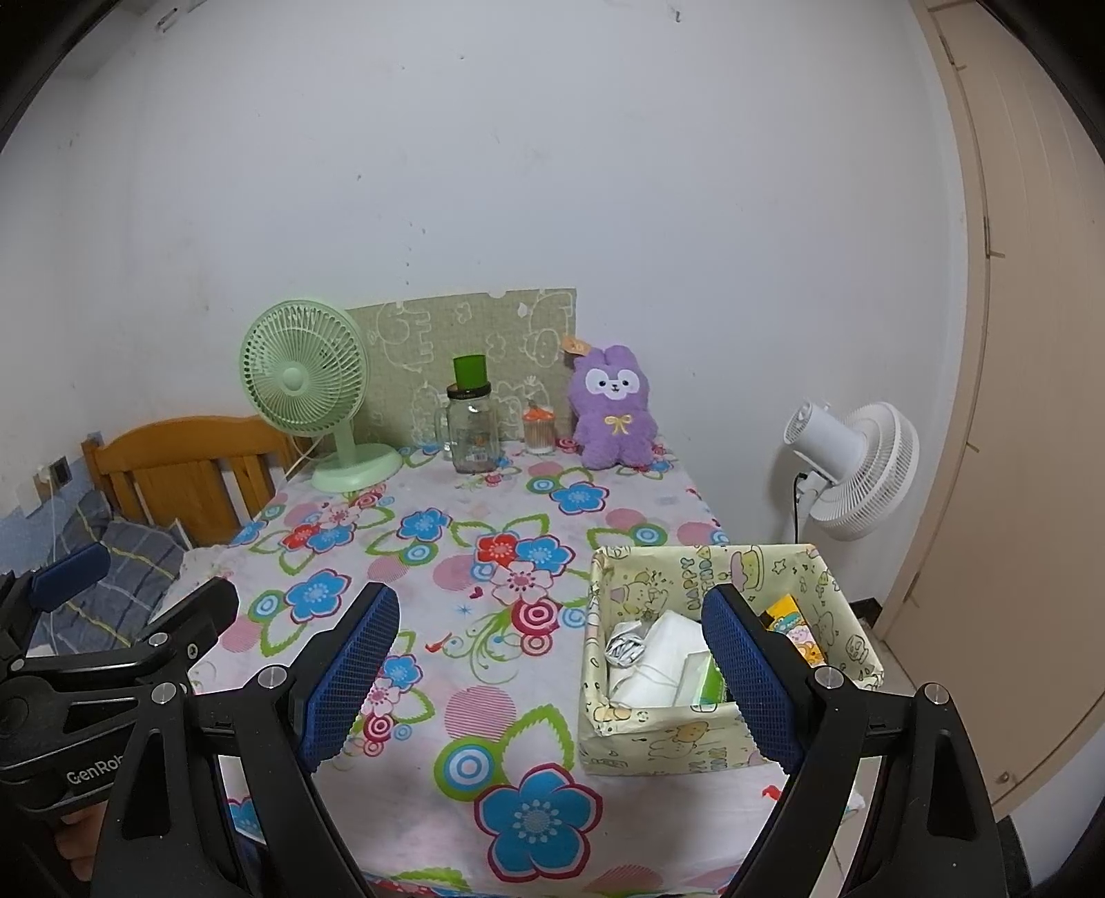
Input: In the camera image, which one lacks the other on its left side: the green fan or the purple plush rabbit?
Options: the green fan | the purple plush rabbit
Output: the green fan
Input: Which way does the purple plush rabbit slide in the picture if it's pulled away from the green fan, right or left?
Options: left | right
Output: right
